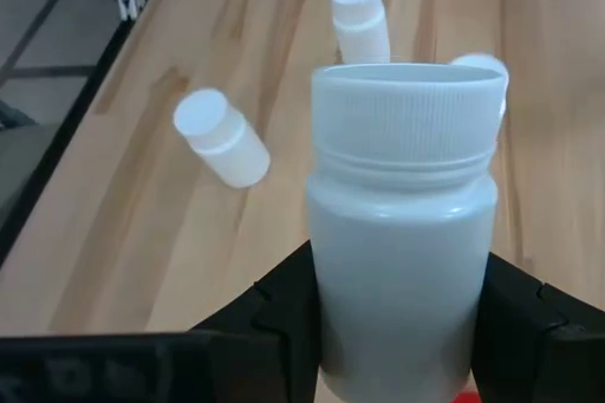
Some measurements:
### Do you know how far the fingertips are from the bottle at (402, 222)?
0.052 metres

